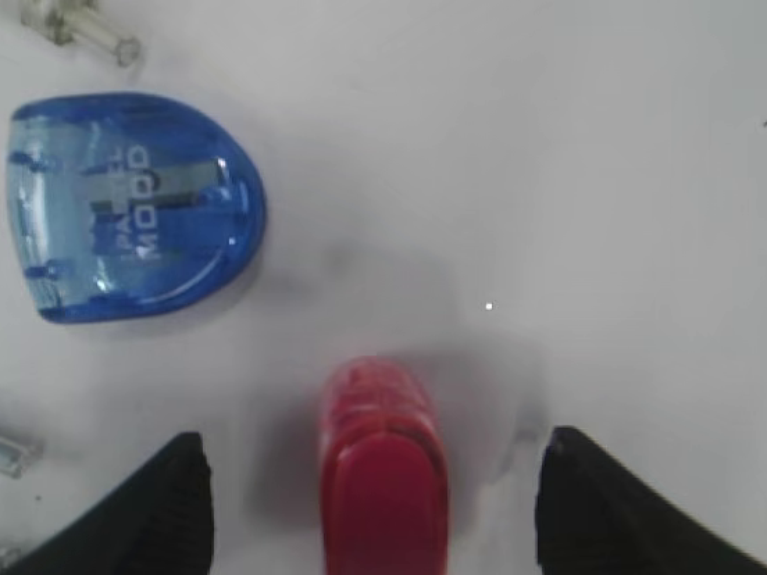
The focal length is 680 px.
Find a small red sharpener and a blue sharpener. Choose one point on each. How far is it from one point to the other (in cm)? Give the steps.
Small red sharpener: at (380, 502), depth ≈ 9.9 cm
Blue sharpener: at (134, 209), depth ≈ 11.0 cm
Gap in the image plane ≈ 5.9 cm
Depth gap = 11.0 − 9.9 = 1.1 cm
Distance = √(gap in the image plane² + depth gap²) = √(5.9² + 1.1²) = 6.0 cm
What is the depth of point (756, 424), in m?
0.141
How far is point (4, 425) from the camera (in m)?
0.128
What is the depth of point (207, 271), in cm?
11.3
